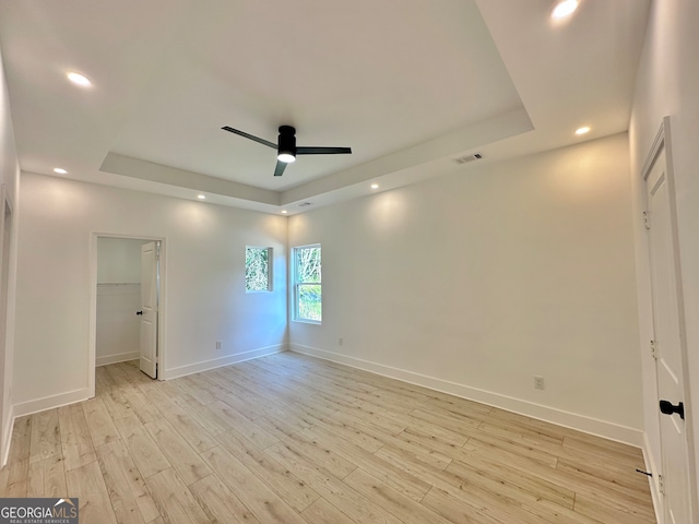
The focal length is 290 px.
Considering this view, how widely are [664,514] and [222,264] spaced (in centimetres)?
540

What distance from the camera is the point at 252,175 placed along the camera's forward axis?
4.36 metres

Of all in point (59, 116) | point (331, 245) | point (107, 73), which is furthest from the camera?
point (331, 245)

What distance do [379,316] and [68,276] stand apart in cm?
409

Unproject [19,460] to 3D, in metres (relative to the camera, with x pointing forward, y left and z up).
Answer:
(2.42, 2.76, -1.65)

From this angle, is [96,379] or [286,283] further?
[286,283]

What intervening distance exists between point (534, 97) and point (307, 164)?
2659 millimetres

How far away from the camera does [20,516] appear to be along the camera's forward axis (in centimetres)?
187

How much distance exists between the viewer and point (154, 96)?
7.90 ft

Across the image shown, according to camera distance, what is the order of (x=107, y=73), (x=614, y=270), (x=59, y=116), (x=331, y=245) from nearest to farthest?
(x=107, y=73) < (x=59, y=116) < (x=614, y=270) < (x=331, y=245)

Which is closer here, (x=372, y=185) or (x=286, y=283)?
(x=372, y=185)

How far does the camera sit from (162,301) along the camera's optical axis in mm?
4352

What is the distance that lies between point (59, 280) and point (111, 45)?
3.26 meters

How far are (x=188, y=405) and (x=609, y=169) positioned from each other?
16.7ft

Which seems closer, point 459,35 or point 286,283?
point 459,35

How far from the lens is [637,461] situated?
2.33 metres

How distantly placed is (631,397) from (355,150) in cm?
368

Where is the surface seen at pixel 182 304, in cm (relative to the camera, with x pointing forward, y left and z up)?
(455, 261, -66)

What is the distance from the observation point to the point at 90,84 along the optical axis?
1.88m

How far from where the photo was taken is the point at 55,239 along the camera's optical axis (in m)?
3.49

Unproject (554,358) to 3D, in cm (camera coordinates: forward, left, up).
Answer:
(296, -209, -99)

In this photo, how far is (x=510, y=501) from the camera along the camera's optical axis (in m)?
1.96

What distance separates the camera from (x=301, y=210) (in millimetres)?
5566
